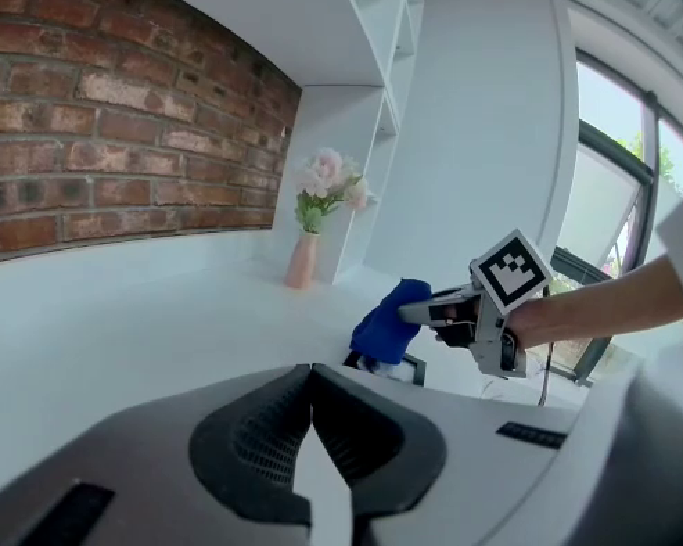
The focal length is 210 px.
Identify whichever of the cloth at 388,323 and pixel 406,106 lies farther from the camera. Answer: Pixel 406,106 is the farther one.
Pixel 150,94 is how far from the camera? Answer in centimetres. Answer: Around 20.1 cm.
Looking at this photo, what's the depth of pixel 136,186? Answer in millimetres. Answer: 258 mm or so.
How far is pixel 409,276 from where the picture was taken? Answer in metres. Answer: Close to 0.809 m.
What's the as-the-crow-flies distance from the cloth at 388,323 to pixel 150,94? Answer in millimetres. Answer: That's roughly 573 mm.
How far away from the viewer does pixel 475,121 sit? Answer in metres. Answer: Approximately 0.597 m.
